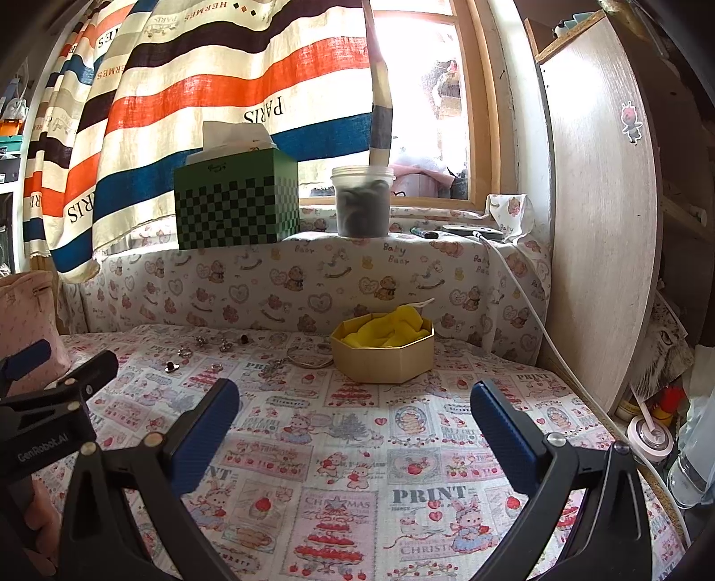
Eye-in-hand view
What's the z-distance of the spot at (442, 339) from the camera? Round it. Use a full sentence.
The picture puts the spot at (442, 339) at a depth of 39 centimeters.
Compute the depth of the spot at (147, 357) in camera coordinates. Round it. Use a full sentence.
Looking through the camera, the spot at (147, 357) is about 30 centimeters away.
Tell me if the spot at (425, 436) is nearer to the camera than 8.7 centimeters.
no
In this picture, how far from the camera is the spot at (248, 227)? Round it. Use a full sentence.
Along the camera's viewing axis, the spot at (248, 227) is 34 centimeters out.
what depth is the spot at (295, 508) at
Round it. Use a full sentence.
The range from the camera to the spot at (295, 508) is 14 centimeters.
